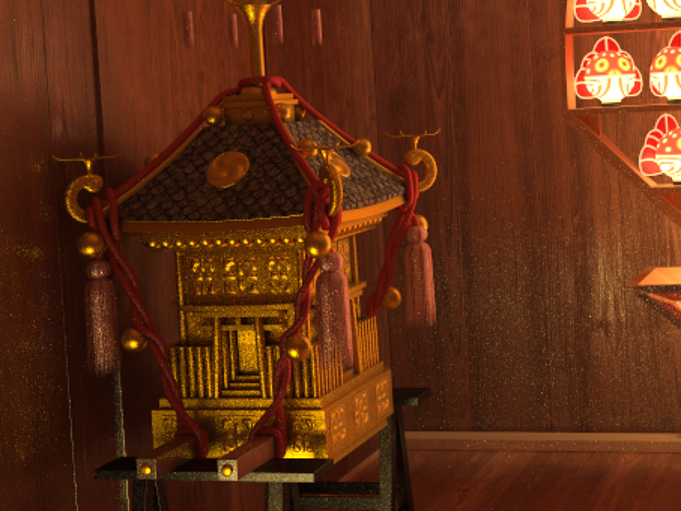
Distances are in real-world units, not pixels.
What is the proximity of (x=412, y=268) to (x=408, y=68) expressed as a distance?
1.44 metres

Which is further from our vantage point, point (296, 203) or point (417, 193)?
point (417, 193)

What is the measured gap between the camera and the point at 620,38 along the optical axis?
4.06 metres

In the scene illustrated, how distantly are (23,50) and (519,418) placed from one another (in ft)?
7.41

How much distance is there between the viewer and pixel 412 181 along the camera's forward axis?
3032 mm

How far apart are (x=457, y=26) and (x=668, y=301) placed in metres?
1.32

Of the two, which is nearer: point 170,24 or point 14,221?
point 14,221

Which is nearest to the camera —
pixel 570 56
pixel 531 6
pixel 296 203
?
pixel 296 203

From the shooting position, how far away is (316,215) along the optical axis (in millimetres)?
2594

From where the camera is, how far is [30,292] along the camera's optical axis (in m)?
2.70

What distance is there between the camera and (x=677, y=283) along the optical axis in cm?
368

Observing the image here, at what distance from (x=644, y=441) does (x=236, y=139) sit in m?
1.90

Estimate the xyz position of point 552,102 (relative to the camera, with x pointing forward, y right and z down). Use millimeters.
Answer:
(4173, 668, -483)

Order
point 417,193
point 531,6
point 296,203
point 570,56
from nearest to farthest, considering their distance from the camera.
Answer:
point 296,203 → point 417,193 → point 570,56 → point 531,6

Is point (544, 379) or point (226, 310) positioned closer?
point (226, 310)

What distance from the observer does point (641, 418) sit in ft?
13.8

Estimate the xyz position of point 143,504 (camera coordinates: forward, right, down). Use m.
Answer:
(2.73, -0.37, 0.48)

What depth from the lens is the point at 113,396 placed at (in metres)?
2.97

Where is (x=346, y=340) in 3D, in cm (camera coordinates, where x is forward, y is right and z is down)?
(261, 1, 16)

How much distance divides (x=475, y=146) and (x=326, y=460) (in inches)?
73.0

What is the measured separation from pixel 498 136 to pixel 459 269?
18.1 inches

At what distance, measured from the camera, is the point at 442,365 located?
14.5ft

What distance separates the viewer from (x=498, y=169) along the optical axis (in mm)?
4273
